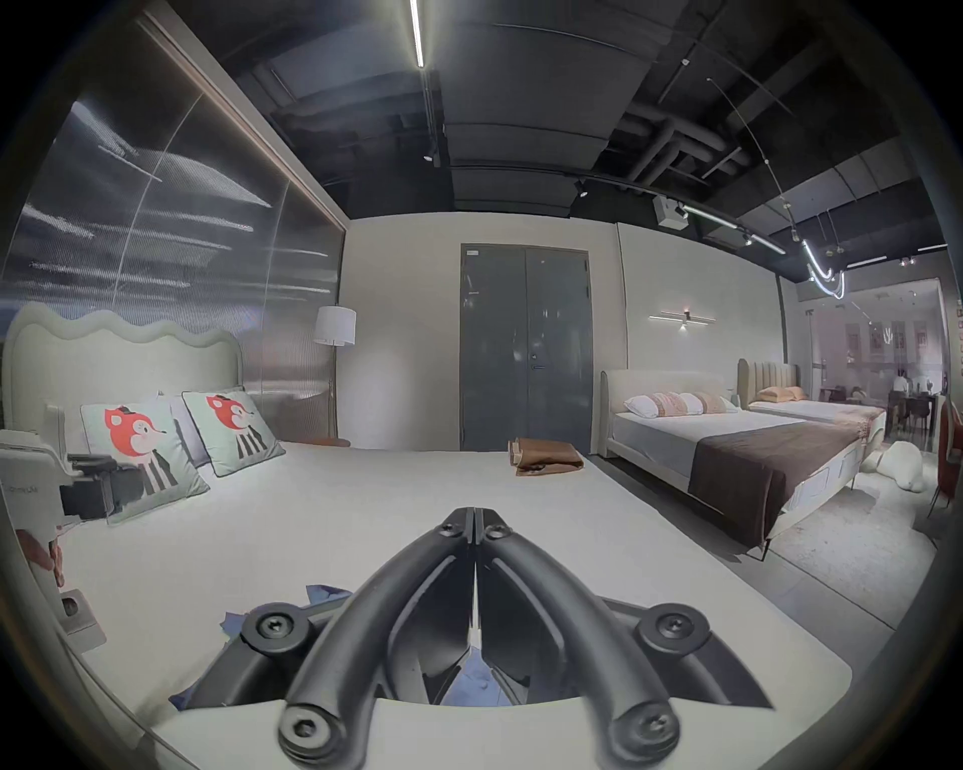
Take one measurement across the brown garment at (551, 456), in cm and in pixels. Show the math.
Physical size ≈ 29.2 cm
Endpoints: (509, 456), (581, 456)
Size in the image = 581 − 509 = 72 px
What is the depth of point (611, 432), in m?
2.78
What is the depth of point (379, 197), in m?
2.86
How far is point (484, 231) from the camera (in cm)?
290.4
